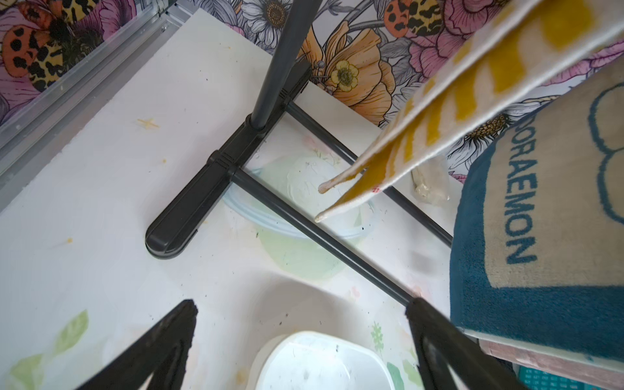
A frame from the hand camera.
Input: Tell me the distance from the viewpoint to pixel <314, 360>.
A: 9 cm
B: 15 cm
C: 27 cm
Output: C
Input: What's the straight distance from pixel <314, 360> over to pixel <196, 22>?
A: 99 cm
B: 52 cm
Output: B
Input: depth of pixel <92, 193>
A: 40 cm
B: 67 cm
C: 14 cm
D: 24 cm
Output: D
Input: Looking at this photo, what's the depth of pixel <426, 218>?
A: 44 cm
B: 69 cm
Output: A
